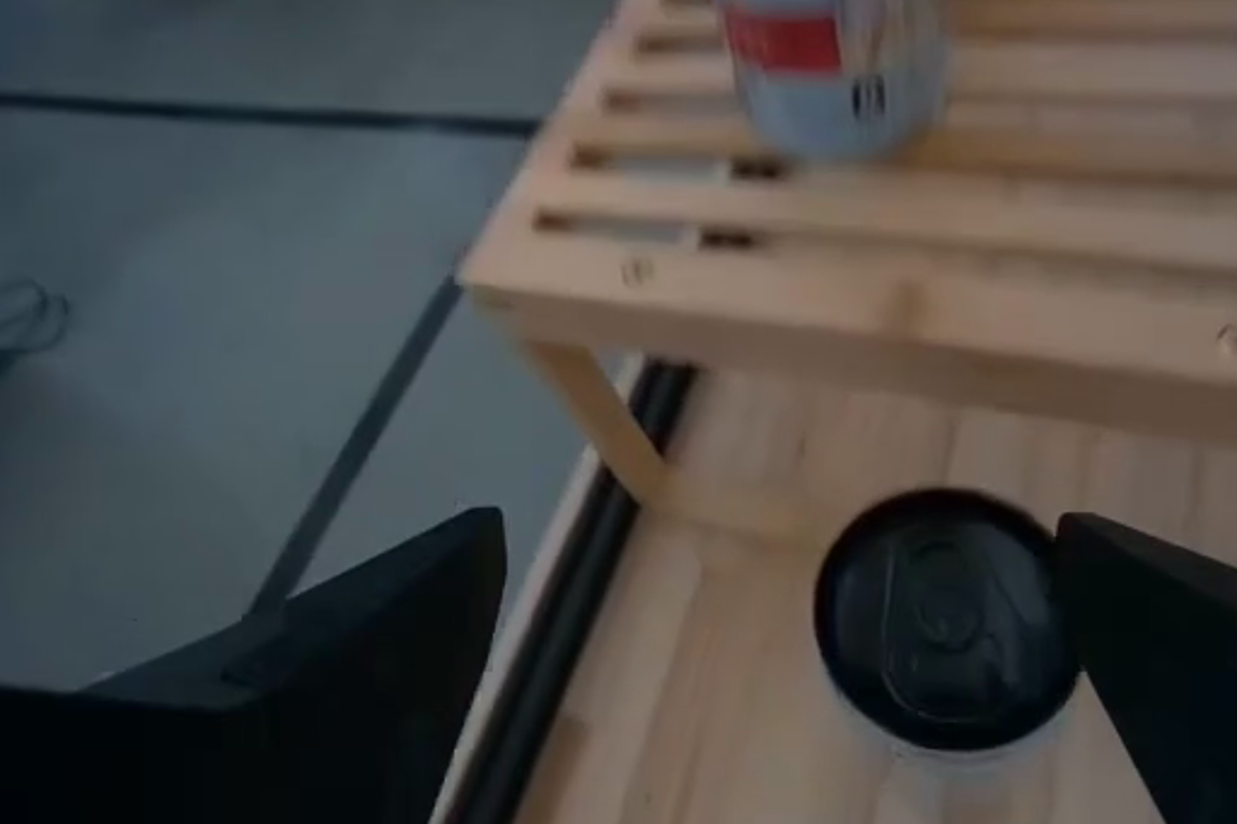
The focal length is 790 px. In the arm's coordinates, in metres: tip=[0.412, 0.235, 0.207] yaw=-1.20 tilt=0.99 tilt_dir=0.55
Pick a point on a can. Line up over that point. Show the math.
Can: at (834, 37)
Spot straight below the gripper: (860, 680)
Offset right in the image ≈ 0.014 m, after correcting for the viewing angle (in raw pixels, the point is left of the landing spot)
Offset up in the image ≈ 0.122 m
Image right, in the arm's axes = (cos(yaw), sin(yaw)) = (cos(-1.20), sin(-1.20)) = (0.362, -0.932)
Image up, in the arm's axes = (-sin(yaw), cos(yaw)) = (0.932, 0.362)
Move = offset right × image right + offset up × image up = 0.014 × (0.362, -0.932) + 0.122 × (0.932, 0.362) = (0.119, 0.031) m
Target = tip + move = (0.412, 0.235) + (0.119, 0.031) = (0.531, 0.266) m
Length of the move = √(0.119² + 0.031²) = 0.123 m
Lined up before moving (within 0.02 m)? 0.123 ≥ 0.02, so no
